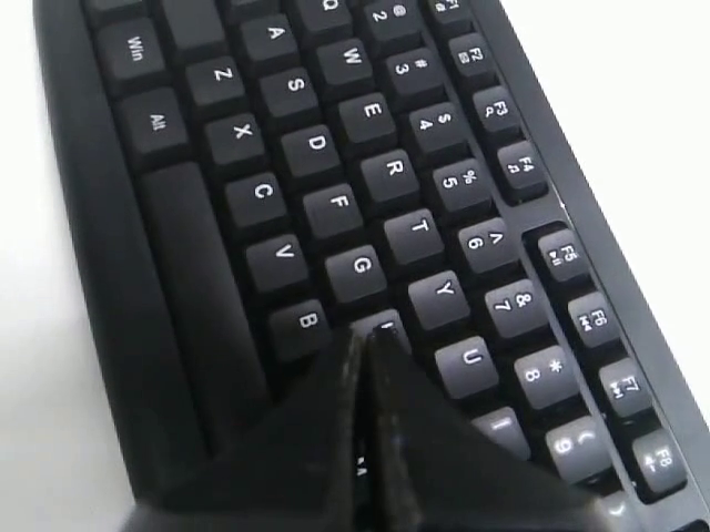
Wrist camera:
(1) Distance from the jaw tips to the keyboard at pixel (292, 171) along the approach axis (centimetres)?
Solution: 5.1 cm
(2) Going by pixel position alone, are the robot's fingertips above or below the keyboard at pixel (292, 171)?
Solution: Below
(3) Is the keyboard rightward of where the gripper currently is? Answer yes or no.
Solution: No
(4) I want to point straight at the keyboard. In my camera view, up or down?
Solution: Up
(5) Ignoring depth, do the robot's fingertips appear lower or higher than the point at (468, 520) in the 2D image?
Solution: Higher
